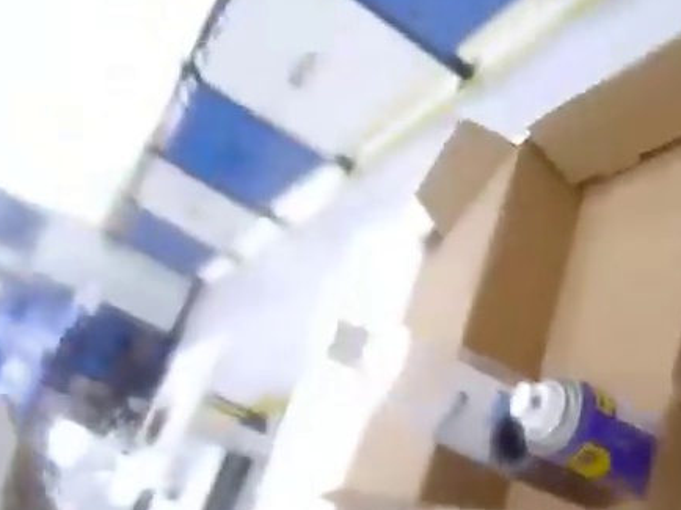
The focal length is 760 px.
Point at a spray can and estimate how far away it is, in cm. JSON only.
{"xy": [570, 426], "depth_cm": 36.6}
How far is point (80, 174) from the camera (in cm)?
483.3
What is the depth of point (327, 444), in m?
0.913
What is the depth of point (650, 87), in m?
0.501
